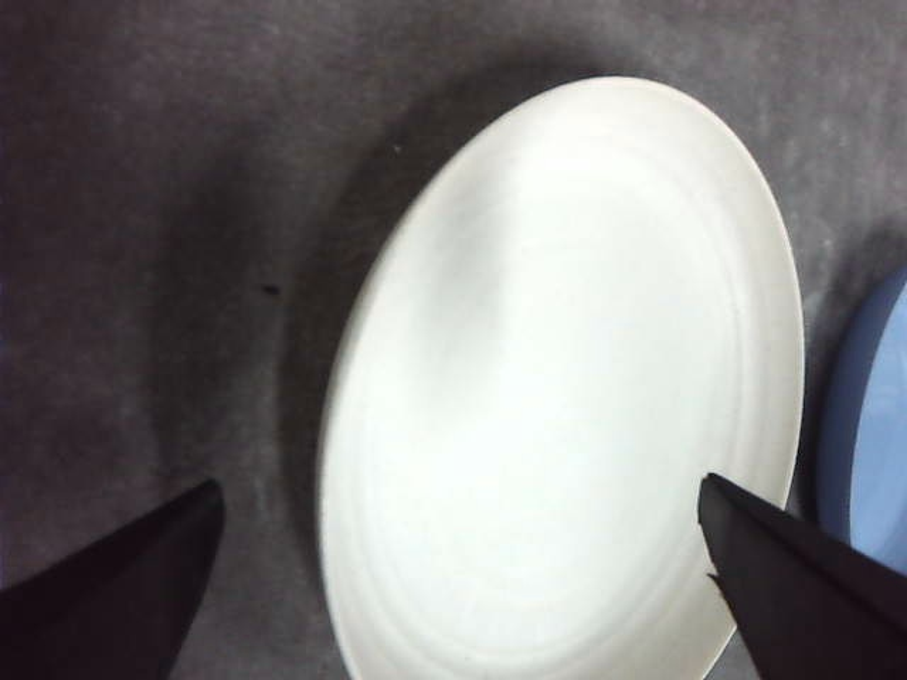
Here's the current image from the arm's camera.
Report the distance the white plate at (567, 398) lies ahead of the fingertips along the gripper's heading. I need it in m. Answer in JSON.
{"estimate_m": 0.081}
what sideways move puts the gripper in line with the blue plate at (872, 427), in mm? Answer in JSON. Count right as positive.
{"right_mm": 218}
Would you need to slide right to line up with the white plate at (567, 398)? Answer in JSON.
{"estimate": true}
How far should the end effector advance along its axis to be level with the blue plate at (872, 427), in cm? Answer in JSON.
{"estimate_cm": 20.4}
